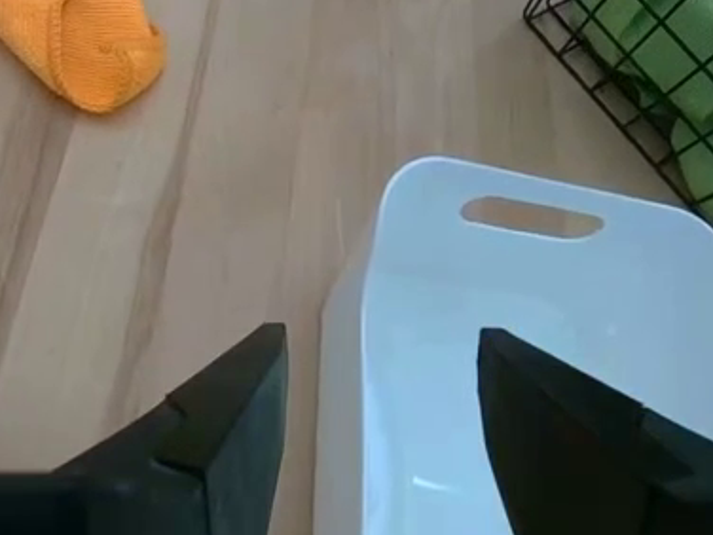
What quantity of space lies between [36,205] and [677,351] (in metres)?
0.246

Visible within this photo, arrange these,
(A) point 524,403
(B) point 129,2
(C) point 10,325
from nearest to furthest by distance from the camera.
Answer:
(A) point 524,403 < (C) point 10,325 < (B) point 129,2

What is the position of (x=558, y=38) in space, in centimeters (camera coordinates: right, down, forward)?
(11.9, -13.6, 36.3)

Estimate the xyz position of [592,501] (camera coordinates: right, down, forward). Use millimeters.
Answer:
(26, 26, 71)

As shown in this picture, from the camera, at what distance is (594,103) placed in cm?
35.2

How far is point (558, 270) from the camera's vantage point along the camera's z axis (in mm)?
254

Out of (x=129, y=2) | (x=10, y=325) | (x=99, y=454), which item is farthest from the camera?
(x=129, y=2)

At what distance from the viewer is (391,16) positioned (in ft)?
1.064

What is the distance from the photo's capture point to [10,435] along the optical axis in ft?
0.639

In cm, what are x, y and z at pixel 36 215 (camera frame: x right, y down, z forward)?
(-12.0, -2.0, 22.3)

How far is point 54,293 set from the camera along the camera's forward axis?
0.706ft

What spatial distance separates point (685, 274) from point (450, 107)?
0.456 ft

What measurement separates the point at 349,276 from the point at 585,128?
198 millimetres

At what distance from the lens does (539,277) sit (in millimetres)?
260

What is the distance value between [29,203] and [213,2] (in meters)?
0.133

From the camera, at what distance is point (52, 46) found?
23.4cm

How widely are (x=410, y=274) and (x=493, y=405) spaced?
157 millimetres

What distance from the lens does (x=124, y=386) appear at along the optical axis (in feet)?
0.696

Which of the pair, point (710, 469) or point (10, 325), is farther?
point (10, 325)

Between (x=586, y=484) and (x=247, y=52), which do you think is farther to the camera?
(x=247, y=52)

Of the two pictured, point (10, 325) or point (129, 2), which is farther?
point (129, 2)

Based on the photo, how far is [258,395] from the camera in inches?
3.05

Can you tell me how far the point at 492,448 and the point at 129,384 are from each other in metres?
0.152
